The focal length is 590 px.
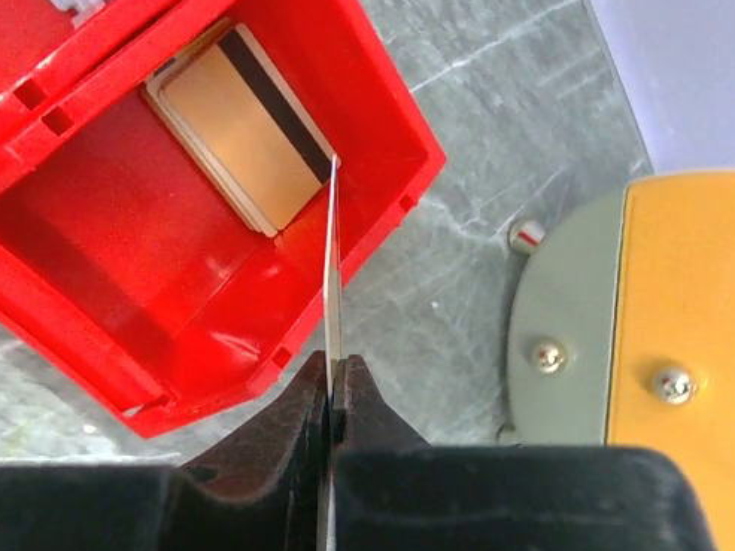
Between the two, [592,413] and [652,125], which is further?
[652,125]

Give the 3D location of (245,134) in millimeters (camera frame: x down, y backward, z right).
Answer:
(-67, -279, -58)

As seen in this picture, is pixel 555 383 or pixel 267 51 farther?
pixel 555 383

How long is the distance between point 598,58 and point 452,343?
271 mm

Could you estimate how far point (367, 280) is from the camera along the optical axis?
0.352m

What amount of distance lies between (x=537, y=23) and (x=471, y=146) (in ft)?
0.378

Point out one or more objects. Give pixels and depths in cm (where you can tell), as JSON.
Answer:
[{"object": "credit card", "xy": [331, 256]}, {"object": "red bin", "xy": [386, 107], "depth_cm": 26.1}]

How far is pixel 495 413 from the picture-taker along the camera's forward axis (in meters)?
0.437

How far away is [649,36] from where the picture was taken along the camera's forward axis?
480 mm

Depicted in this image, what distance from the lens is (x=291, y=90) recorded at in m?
0.290

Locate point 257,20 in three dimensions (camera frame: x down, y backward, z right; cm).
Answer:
(-11.5, -26.5, -5.0)

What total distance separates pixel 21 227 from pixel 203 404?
0.104m

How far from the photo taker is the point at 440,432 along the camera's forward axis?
15.81 inches

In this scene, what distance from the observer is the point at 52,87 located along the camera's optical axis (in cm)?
17.1

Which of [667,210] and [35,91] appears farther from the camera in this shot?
[667,210]

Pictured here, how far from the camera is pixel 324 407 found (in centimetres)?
10.4

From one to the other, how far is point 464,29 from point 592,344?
0.218 meters

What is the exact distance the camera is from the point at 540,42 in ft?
1.424
